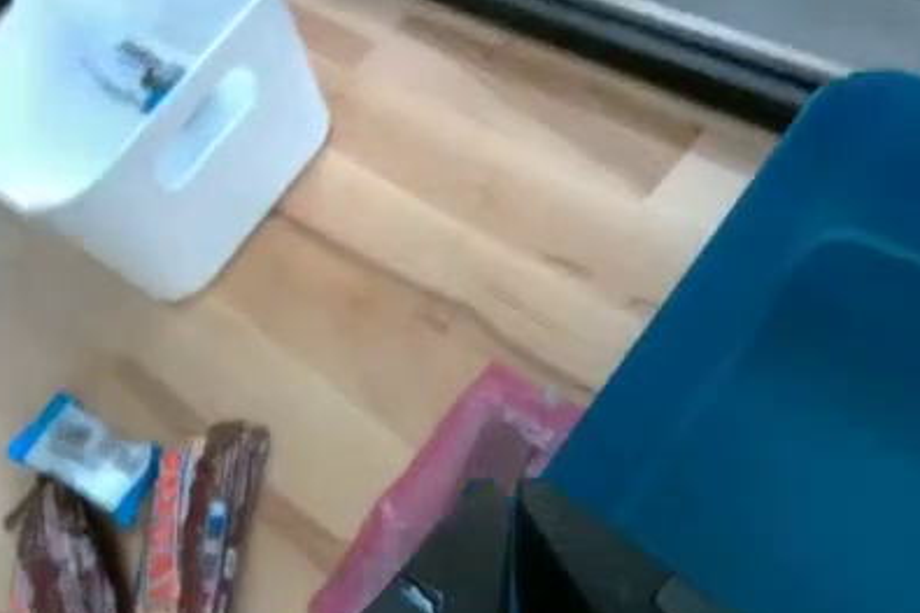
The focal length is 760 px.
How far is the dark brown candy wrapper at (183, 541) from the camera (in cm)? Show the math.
True size ≈ 3.2 cm
Endpoints: (148, 536), (240, 551)
Size in pixels = √((240 − 148)² + (551 − 536)²) = 93 px
Depth = focal length × true size / size in pixels = 760 × 3.2 / 93 = 26.2 cm
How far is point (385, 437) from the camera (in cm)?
28.7
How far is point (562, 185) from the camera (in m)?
0.314
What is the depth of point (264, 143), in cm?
32.6
